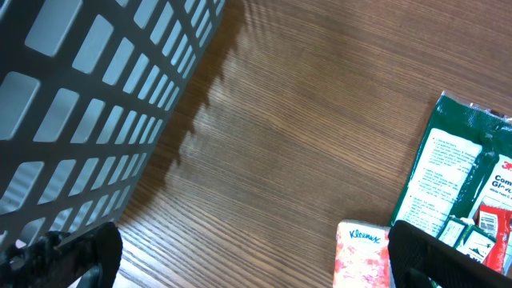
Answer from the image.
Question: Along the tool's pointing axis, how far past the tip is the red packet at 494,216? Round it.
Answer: About 14 centimetres.

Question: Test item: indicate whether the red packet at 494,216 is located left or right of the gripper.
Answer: Right, judging by the image.

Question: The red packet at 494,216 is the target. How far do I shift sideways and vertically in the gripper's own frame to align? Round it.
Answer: Shift 25 centimetres right and 11 centimetres down.

